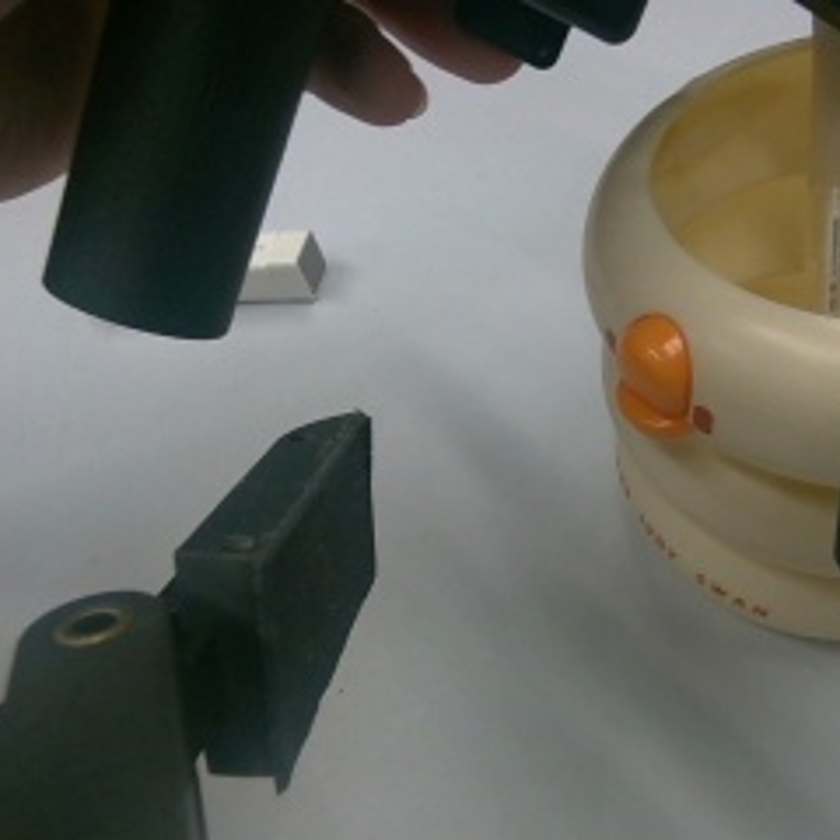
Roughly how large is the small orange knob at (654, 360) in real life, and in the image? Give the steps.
True size ≈ 2.0 cm
Endpoints: (654, 316), (654, 435)
Size in pixels = 435 - 316 = 119 px
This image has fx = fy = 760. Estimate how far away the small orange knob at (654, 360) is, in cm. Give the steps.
Distance from the camera = focal length * true size / size in pixels = 760 * 2.0 / 119 = 12.8 cm
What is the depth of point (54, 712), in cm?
5.3
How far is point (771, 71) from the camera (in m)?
0.155
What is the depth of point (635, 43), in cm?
35.0
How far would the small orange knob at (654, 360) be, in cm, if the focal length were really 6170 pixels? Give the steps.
Distance from the camera = focal length * true size / size in pixels = 6170 * 2.0 / 119 = 103.7 cm
